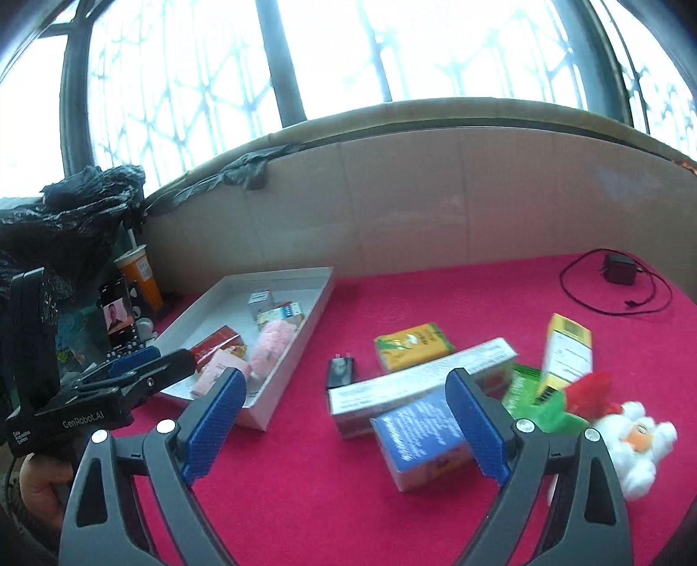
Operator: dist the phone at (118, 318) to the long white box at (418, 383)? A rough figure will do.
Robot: roughly 21 inches
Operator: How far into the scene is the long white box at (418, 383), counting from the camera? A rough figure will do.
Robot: roughly 8 inches
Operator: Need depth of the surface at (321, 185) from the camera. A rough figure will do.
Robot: roughly 17 inches
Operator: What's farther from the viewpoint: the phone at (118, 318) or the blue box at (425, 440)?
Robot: the phone
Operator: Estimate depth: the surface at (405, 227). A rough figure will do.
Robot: roughly 18 inches
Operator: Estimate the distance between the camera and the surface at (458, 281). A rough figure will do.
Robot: roughly 16 inches
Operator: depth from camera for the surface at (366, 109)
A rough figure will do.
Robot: roughly 15 inches
